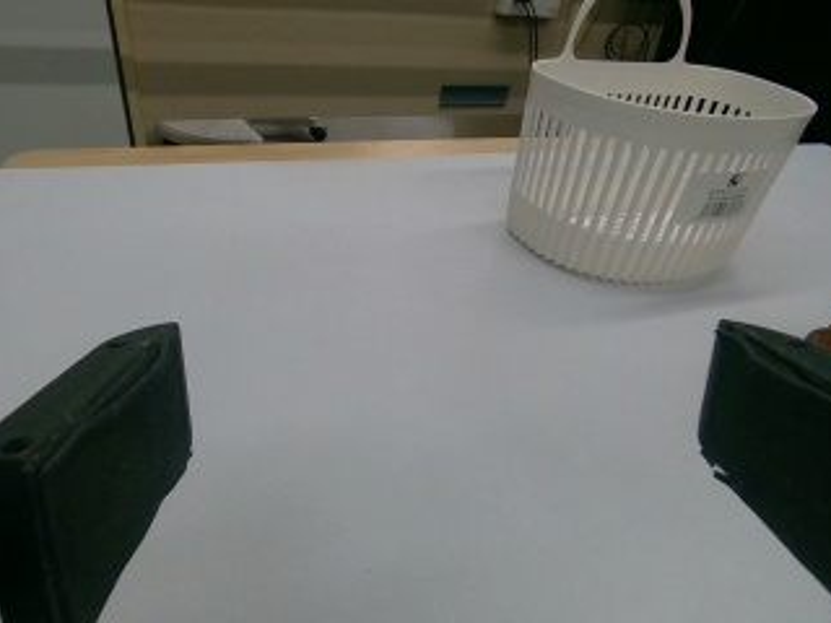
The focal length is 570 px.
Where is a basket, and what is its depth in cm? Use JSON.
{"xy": [658, 141], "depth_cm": 27.5}
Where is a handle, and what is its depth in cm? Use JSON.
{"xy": [570, 42], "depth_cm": 33.5}
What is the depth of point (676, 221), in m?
0.30
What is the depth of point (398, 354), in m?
0.26
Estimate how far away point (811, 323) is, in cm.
31.7
